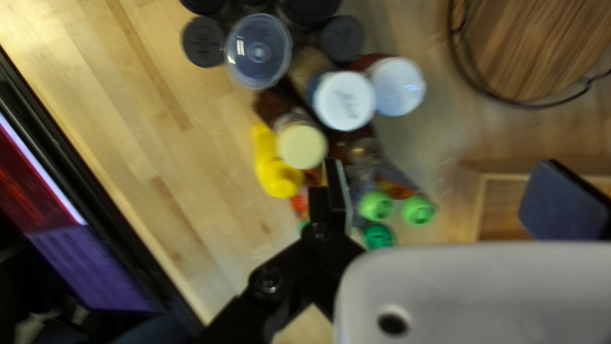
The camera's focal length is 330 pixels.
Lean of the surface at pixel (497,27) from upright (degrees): 90
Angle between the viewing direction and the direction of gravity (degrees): 22
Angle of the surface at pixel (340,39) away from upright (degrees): 87
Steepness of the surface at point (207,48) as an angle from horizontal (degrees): 3
